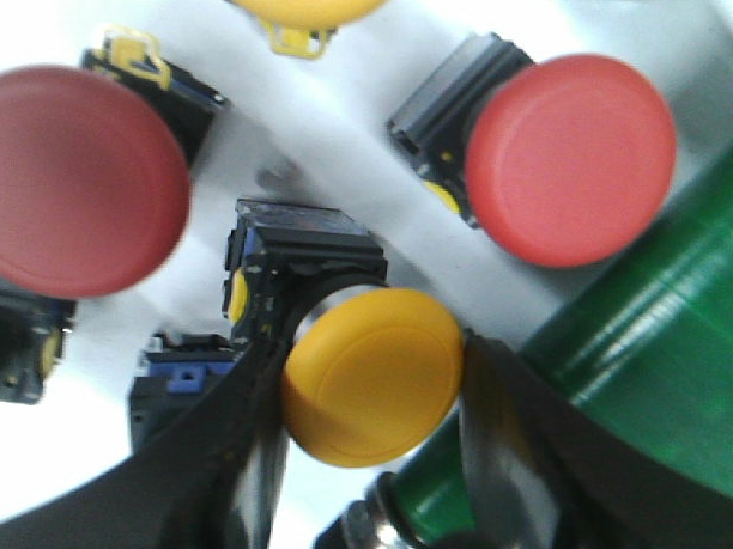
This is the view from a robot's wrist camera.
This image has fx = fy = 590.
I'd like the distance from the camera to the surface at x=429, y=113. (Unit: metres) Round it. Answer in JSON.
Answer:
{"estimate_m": 0.14}
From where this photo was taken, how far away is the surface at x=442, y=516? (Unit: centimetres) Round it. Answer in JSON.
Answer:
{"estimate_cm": 14}
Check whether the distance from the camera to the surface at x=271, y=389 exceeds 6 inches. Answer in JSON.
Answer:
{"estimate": false}
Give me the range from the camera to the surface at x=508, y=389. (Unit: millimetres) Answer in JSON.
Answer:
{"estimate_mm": 99}
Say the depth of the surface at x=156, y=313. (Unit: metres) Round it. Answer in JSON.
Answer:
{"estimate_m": 0.19}
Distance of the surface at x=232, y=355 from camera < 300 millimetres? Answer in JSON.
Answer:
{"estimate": true}
